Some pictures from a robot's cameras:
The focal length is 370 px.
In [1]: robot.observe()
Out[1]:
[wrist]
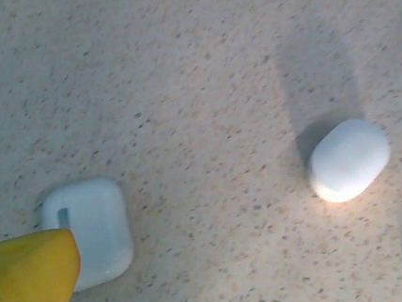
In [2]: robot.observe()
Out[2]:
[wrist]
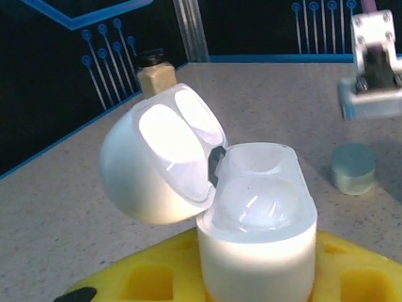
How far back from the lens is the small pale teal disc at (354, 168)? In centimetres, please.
Approx. 33.6 cm
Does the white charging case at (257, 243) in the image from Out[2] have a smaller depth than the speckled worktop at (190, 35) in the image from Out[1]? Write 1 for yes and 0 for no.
1
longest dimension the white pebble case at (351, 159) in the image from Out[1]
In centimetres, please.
Approx. 6.1 cm
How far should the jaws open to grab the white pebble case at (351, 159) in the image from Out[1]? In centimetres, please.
Approx. 4.0 cm
